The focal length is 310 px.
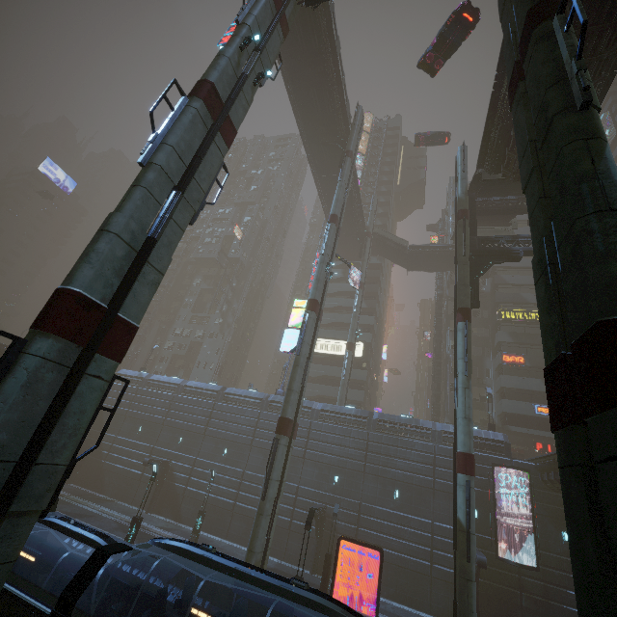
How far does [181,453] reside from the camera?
3438 cm

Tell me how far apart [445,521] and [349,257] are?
38.6m

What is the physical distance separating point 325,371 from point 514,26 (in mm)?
41497

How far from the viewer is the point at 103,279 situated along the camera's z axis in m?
7.82

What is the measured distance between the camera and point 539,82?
6.81 metres

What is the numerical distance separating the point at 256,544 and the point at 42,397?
15525 mm

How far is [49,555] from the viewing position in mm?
10914

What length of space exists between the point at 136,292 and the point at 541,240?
9.96 meters

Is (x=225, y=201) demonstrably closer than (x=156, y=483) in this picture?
No

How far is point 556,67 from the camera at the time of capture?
6398mm

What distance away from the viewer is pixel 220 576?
2089 cm

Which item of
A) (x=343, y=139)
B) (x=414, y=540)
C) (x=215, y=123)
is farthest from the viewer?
(x=343, y=139)

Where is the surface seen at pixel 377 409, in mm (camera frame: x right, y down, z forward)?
(17582, 25696, 78688)

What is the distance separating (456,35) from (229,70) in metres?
18.5

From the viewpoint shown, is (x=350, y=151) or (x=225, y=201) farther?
(x=225, y=201)

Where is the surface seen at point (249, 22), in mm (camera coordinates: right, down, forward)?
(-2557, -12328, 13305)

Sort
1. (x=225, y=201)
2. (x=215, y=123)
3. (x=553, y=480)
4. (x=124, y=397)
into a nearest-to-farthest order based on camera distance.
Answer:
(x=215, y=123) < (x=553, y=480) < (x=124, y=397) < (x=225, y=201)

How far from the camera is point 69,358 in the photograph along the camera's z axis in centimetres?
716

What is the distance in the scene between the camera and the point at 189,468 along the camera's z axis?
33250mm

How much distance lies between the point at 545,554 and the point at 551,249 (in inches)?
1133

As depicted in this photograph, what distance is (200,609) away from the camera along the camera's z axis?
7.08 meters

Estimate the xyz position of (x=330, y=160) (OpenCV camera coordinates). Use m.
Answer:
(2.68, -18.30, 38.16)
